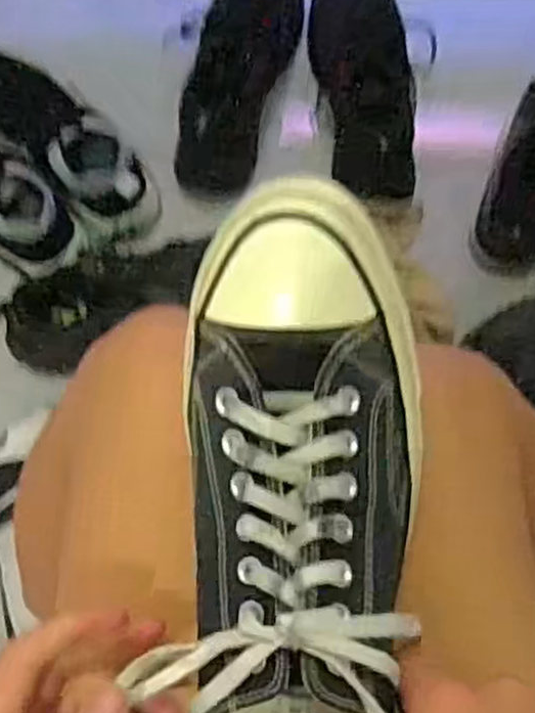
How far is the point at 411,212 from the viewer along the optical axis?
0.983 meters

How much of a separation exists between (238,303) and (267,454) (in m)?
0.066

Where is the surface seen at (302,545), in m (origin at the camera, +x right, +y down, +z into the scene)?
(0.014, 0.078, 0.309)

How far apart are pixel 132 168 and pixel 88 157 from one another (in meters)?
0.053

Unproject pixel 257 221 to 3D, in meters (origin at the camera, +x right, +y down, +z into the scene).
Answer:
(-0.005, -0.051, 0.336)

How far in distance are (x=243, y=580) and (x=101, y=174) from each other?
0.702 metres

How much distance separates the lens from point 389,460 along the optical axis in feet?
1.118

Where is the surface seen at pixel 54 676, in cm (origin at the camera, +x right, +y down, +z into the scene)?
(-9.5, 14.2, 32.2)

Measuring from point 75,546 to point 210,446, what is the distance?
0.402 ft

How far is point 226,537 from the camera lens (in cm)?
32.5

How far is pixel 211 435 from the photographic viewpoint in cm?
33.5

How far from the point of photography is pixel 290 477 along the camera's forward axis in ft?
1.055

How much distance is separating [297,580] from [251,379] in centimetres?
8.5

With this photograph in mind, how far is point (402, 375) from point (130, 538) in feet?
0.520

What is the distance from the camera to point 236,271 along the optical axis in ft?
1.115

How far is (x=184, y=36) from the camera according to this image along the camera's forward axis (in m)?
1.004

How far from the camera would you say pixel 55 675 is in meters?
0.323

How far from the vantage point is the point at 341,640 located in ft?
0.966
